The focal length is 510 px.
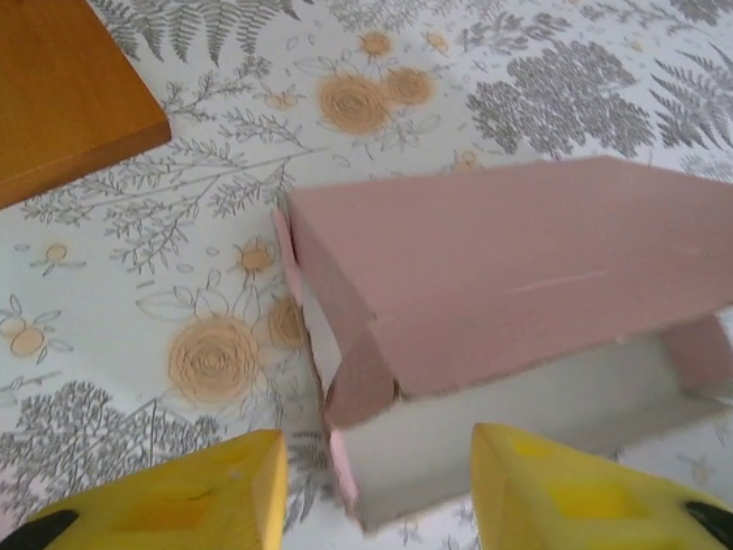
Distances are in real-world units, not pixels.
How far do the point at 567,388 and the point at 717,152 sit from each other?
0.786 feet

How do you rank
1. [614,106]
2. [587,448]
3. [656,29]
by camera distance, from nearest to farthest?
[587,448] < [614,106] < [656,29]

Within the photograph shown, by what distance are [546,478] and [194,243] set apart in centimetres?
21.6

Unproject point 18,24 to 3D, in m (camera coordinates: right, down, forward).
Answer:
(-0.178, -0.129, 0.258)

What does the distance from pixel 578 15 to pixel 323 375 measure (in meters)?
0.355

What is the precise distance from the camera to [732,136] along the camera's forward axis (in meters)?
0.381

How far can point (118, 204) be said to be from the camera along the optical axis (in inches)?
9.86

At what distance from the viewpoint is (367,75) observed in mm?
322

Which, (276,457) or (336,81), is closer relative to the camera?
(276,457)

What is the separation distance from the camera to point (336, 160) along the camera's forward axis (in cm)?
29.0

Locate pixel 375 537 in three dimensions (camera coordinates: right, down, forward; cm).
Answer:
(0.4, 11.2, 21.8)

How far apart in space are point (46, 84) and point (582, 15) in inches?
15.01

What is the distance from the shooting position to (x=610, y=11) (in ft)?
1.345

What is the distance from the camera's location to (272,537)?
85 mm

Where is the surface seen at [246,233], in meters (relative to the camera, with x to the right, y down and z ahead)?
(-0.061, -0.021, 0.260)

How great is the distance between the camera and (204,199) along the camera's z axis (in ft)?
0.860

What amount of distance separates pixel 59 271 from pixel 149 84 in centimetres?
11.8

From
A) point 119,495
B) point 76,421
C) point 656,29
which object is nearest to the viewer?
point 119,495

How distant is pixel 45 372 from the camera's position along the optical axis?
214 mm

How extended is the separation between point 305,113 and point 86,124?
0.379 ft

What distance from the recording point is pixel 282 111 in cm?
29.5

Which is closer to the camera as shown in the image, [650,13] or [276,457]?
[276,457]

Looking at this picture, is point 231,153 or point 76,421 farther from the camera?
point 231,153
